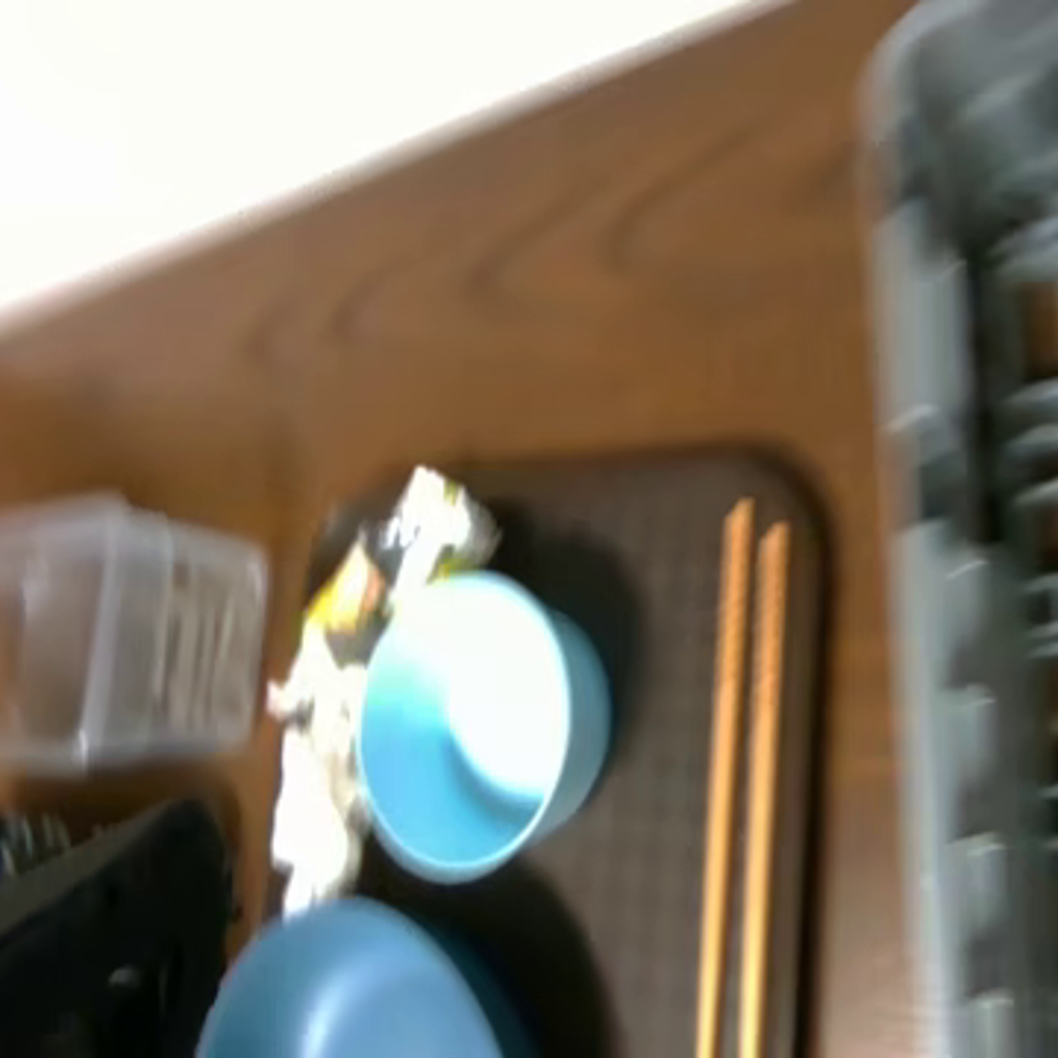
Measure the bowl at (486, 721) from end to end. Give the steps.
True size ≈ 12.4 cm
Edge pixels: (484, 574), (484, 871)
Apparent size = 871 − 574 = 297 px
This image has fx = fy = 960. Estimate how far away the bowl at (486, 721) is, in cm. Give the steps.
Distance from the camera = focal length × true size / apparent size = 960 × 12.4 / 297 = 40.1 cm
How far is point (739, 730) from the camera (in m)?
0.379
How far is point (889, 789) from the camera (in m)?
0.343
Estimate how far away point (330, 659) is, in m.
0.462
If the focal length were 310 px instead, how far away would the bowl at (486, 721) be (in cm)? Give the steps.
Distance from the camera = focal length × true size / apparent size = 310 × 12.4 / 297 = 12.9 cm
